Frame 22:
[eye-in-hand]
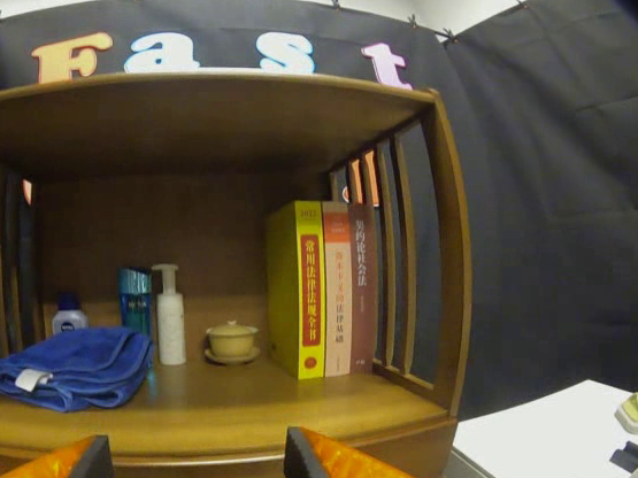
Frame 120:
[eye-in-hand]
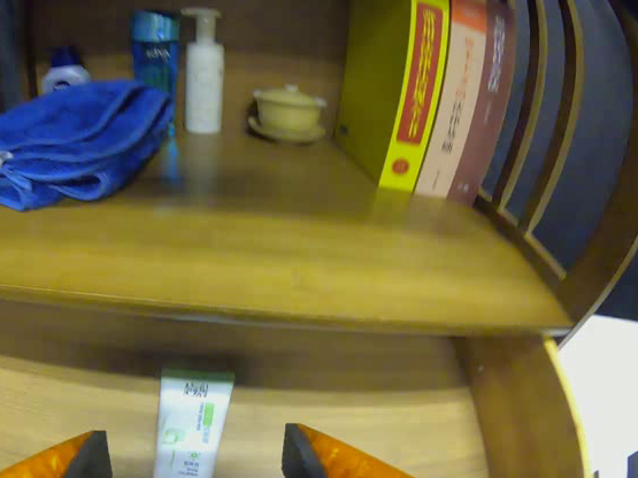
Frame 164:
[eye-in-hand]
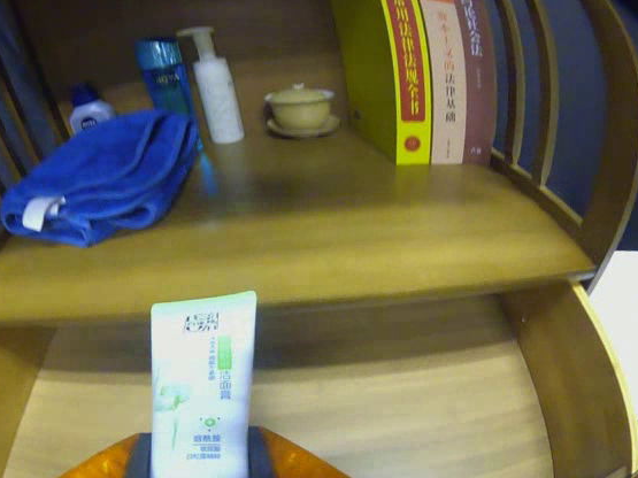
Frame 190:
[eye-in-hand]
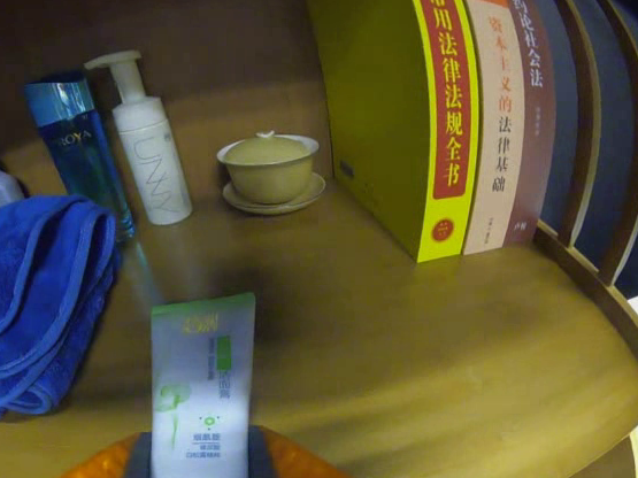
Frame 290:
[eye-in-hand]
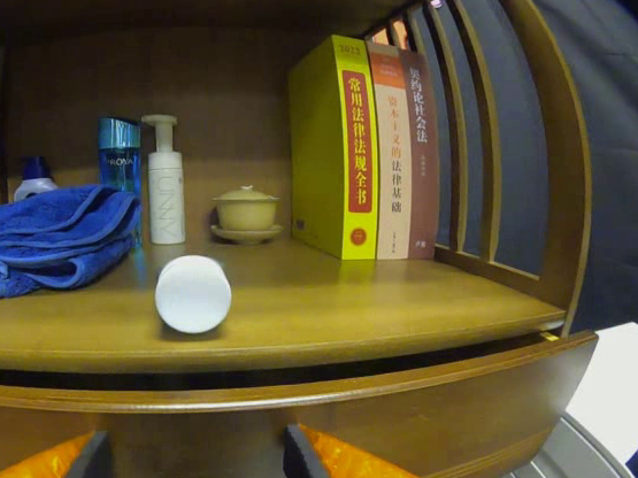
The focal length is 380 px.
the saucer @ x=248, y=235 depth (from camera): 18.4 inches
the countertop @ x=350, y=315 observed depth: 9.1 inches
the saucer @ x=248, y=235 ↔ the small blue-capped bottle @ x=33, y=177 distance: 12.1 inches
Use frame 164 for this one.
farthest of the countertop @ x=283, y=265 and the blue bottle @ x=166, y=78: The blue bottle
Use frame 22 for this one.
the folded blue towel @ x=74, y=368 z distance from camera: 13.7 inches
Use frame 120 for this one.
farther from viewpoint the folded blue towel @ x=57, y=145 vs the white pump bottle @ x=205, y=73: The white pump bottle
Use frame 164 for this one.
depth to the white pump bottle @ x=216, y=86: 17.4 inches
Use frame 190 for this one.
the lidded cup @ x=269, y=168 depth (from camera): 12.0 inches
